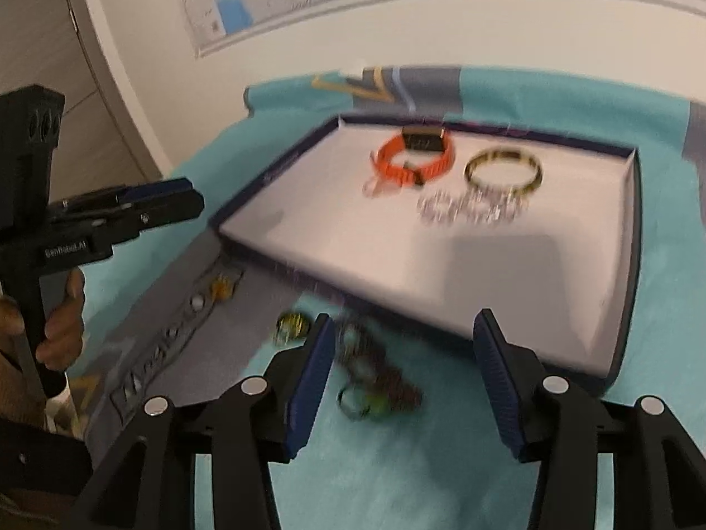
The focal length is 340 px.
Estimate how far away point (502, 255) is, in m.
0.207
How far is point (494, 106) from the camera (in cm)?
35.2
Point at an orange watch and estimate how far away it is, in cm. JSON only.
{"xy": [414, 138], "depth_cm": 30.3}
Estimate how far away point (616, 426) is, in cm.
6.2
